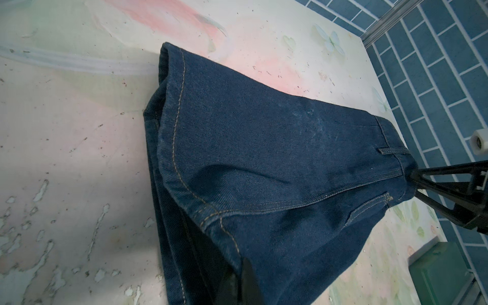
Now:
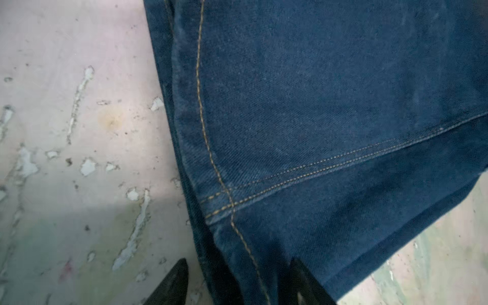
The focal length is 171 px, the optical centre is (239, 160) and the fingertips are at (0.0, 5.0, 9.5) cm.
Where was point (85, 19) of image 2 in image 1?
[107, 173]
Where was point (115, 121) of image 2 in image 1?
[121, 239]
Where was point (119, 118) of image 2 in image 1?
[123, 236]
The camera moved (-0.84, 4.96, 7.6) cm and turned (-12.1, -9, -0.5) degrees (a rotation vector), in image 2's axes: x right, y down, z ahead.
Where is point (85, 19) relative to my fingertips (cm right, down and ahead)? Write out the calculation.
Same point in image 1: (107, 173)
Lens distortion: small, but non-square pixels can throw off triangulation
Depth ~ 9.6 cm
Right of the camera ~ -8.7 cm
Down from the camera ~ -7.5 cm
Offset = (right, down, depth) - fingertips = (-8.7, -7.5, 9.6) - (0.0, 5.0, 9.5) = (-8.7, -12.5, 0.1) cm
If I closed now, would that point be between the fingertips? no
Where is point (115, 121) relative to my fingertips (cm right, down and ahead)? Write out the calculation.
Same point in image 1: (121, 239)
Lens distortion: small, but non-square pixels can throw off triangulation
Depth ~ 9.5 cm
Right of the camera ~ -6.9 cm
Down from the camera ~ -2.0 cm
Offset = (right, down, depth) - fingertips = (-6.9, -2.0, 9.5) - (0.0, 5.0, 9.5) = (-6.9, -7.0, 0.0) cm
If I closed now, would that point be between the fingertips? no
